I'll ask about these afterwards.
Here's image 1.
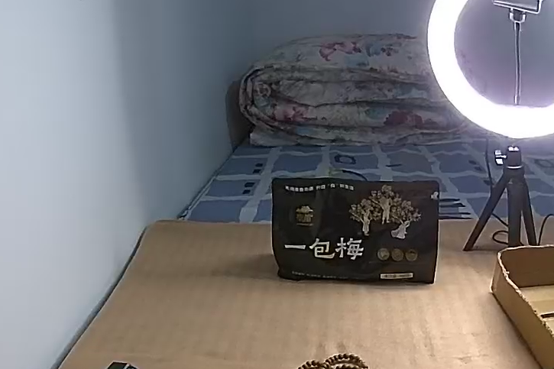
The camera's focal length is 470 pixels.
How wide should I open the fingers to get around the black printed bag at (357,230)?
0.144m
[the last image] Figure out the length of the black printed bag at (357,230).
0.233m
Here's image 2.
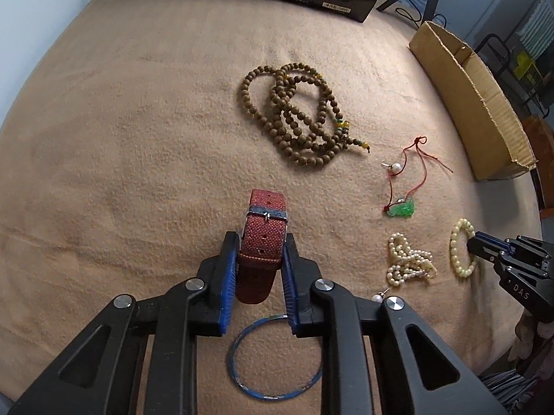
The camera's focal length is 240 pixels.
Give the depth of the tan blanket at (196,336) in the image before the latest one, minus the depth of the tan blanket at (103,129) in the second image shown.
0.391m
